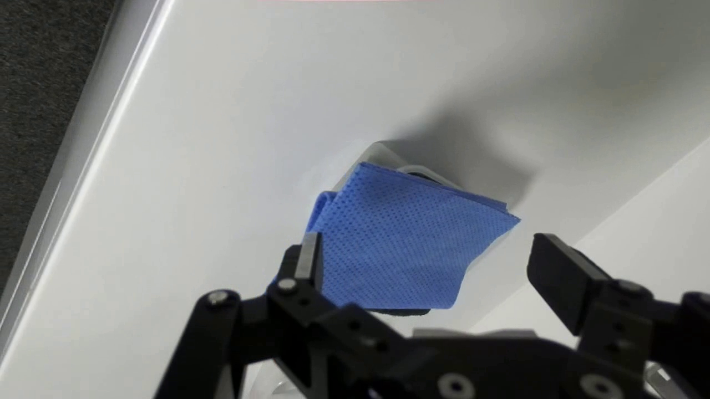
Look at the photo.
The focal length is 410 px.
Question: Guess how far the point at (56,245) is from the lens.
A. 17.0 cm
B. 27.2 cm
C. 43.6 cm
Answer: B

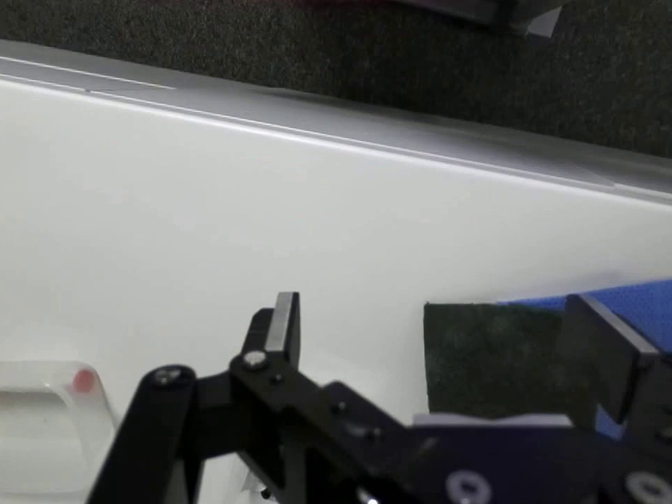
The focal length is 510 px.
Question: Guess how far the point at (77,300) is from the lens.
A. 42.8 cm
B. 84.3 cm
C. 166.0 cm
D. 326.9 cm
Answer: A

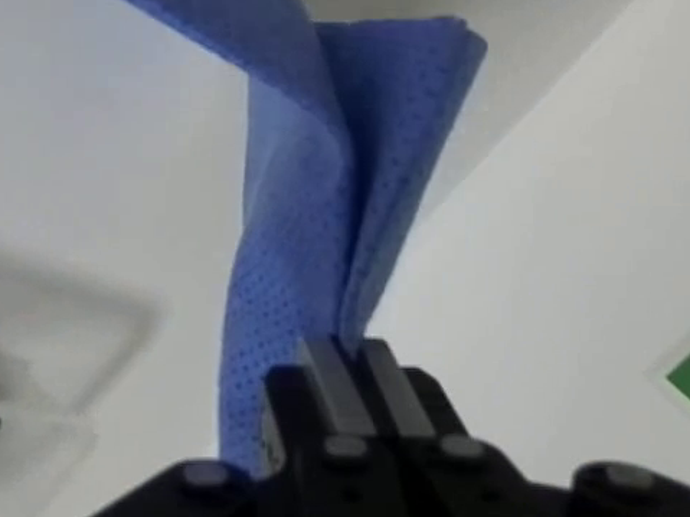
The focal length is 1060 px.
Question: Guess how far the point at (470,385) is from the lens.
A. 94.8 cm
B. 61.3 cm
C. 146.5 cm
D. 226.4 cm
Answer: B

